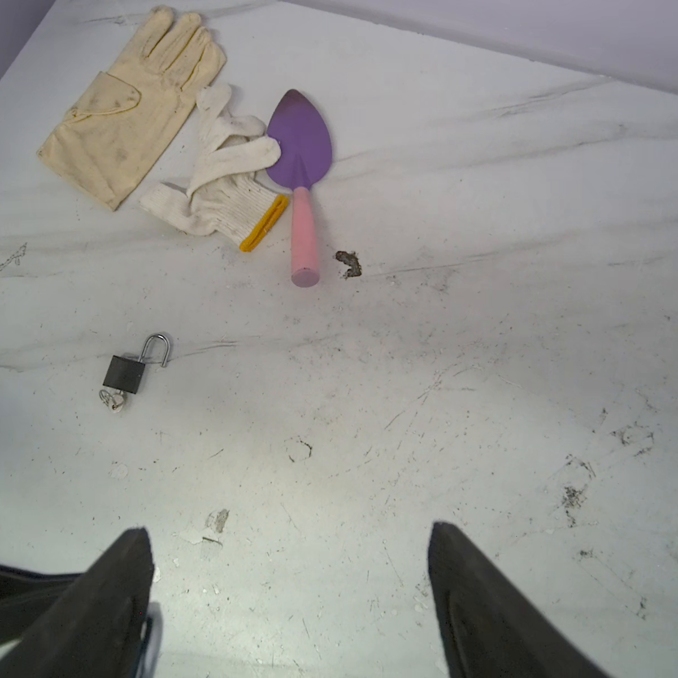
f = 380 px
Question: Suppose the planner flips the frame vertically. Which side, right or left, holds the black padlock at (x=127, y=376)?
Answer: left

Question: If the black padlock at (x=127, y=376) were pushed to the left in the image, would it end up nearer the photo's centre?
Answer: no

